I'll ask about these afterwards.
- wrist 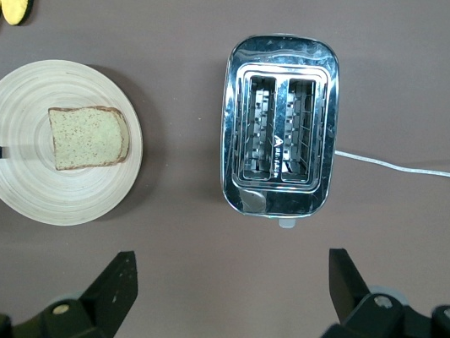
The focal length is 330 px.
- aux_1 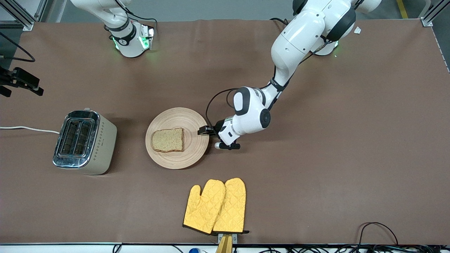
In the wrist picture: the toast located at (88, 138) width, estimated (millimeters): 140
